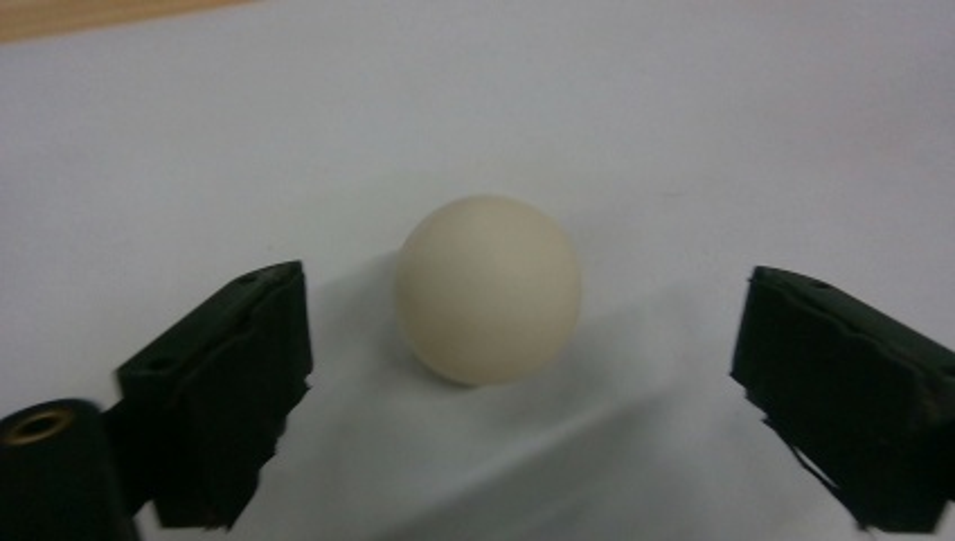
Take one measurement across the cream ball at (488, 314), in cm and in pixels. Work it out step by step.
Physical span ≈ 3.7 cm
Opposite edges: (488, 197), (488, 384)
Span in the image = 384 - 197 = 187 px
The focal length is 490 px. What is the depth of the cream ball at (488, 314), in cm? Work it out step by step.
Distance = focal length × physical span / span in the image = 490 × 3.7 / 187 = 9.7 cm
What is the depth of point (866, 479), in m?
0.066
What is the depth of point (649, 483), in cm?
10.6
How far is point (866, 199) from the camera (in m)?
0.157
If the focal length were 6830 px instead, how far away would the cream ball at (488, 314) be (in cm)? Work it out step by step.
Distance = focal length × physical span / span in the image = 6830 × 3.7 / 187 = 135.1 cm
